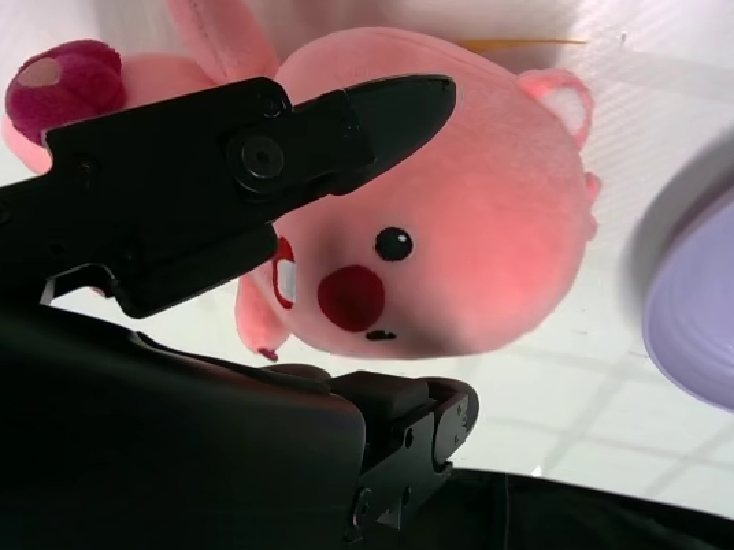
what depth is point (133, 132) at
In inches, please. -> About 2.8 in.
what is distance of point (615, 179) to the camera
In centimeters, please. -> About 23.0 cm.
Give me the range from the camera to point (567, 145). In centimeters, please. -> About 14.6 cm.
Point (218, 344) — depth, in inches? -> About 15.5 in.
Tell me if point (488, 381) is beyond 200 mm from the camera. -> Yes.
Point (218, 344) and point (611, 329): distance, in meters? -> About 0.264 m.
